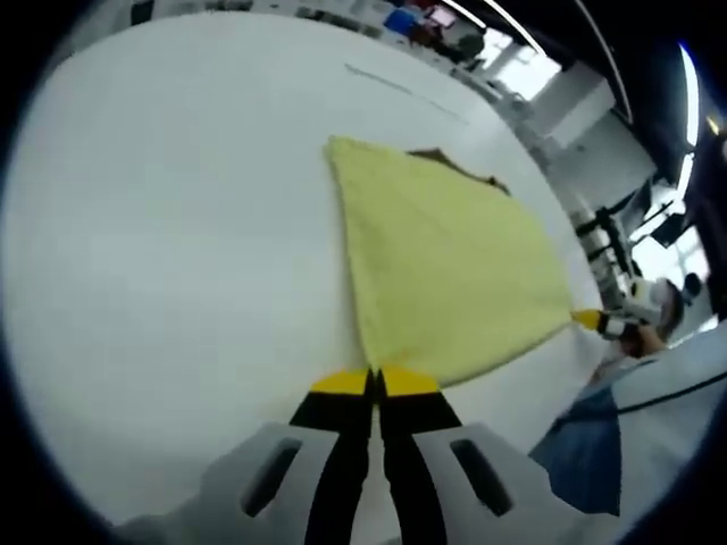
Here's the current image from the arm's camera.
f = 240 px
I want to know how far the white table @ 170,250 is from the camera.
9.9cm.

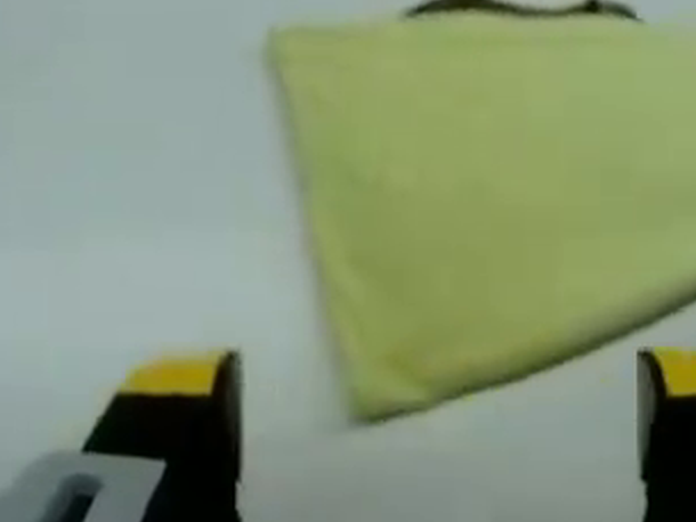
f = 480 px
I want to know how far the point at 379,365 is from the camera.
18.4cm.

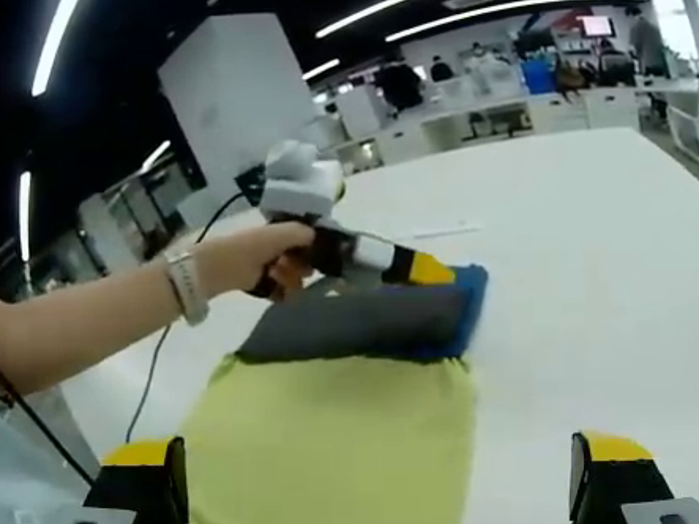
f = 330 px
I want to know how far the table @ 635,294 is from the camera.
24.9cm.

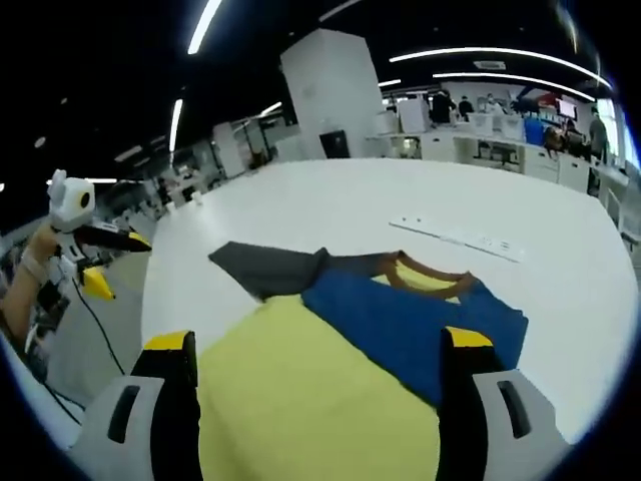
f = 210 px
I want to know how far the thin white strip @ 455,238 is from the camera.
33.7cm.

